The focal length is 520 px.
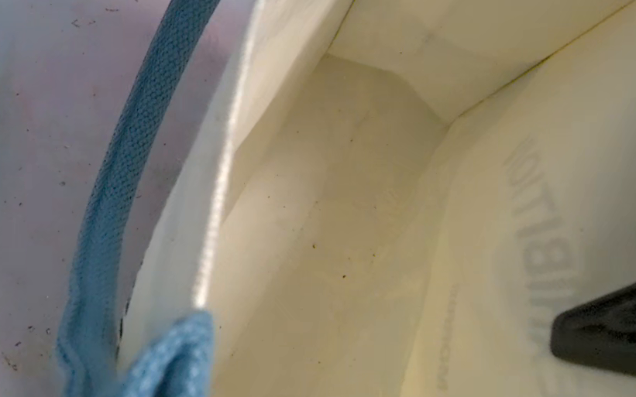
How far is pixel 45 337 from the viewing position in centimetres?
28.4

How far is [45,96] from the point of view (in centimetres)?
33.2

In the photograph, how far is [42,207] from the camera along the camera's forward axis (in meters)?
0.307

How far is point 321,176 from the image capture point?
36.1 centimetres

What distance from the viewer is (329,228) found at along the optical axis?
0.352m

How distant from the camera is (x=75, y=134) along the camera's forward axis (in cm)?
33.3

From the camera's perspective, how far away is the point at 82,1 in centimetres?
36.8

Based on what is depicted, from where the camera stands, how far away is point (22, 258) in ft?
0.958

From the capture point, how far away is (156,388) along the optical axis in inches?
2.81
